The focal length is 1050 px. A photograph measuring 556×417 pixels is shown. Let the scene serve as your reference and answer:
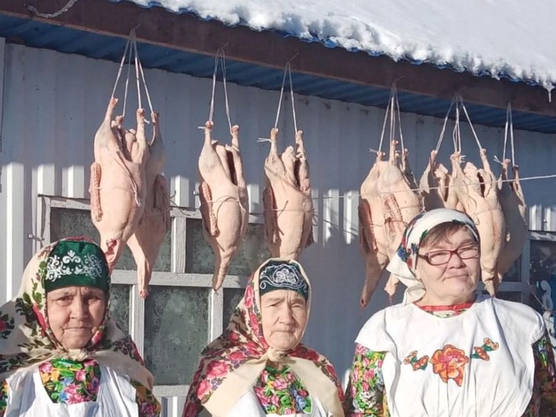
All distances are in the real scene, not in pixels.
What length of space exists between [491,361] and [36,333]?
1255 millimetres

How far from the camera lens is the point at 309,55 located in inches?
169

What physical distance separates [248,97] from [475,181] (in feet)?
3.38

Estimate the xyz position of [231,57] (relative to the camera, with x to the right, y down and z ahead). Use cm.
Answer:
(-18, -57, 409)

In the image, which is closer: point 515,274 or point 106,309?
point 106,309

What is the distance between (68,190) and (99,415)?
4.54 ft

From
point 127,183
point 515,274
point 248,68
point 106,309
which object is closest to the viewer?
point 106,309

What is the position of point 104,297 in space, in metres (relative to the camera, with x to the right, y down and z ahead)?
(-0.46, 0.23, 2.73)

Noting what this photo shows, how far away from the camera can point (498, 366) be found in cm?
295

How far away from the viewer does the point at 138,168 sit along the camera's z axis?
3561 mm

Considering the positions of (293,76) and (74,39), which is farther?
(293,76)

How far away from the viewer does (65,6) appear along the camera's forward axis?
3349 millimetres

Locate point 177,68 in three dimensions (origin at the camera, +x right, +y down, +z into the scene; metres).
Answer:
(-0.41, -0.56, 4.31)

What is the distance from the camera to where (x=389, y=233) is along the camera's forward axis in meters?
4.37

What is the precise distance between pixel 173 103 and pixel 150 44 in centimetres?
38

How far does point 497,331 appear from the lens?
300 centimetres

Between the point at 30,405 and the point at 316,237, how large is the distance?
2.23 meters

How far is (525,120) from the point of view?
5585mm

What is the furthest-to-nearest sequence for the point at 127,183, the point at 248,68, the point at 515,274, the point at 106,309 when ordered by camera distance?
1. the point at 515,274
2. the point at 248,68
3. the point at 127,183
4. the point at 106,309

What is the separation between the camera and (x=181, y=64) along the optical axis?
426 centimetres

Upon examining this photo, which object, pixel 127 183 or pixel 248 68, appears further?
pixel 248 68

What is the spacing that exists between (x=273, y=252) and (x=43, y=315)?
62.4 inches

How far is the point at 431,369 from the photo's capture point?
2970mm
